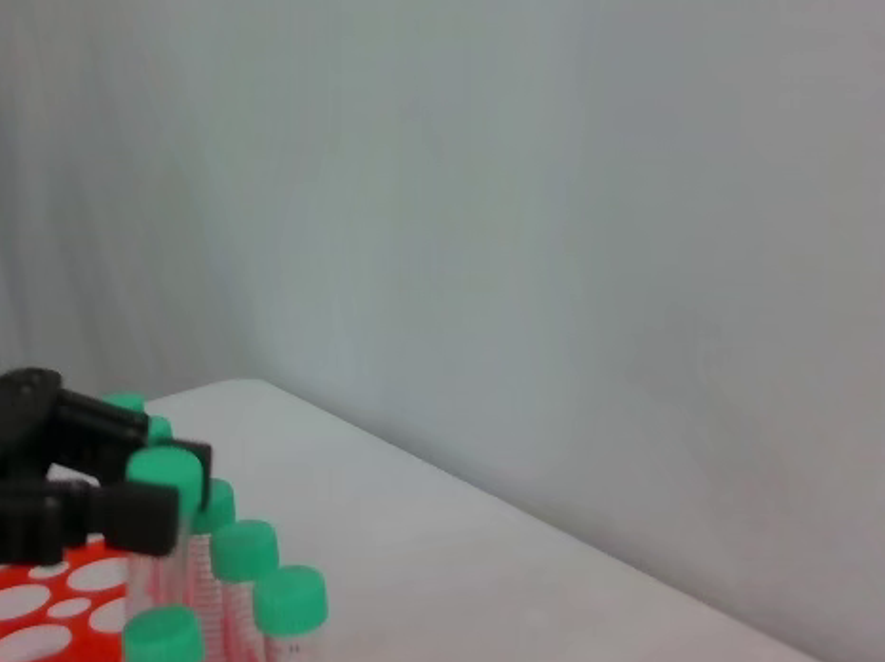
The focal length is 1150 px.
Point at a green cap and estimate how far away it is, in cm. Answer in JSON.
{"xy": [244, 545], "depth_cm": 34.6}
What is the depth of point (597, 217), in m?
0.533
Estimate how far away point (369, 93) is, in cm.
66.0
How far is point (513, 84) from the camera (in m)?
0.562
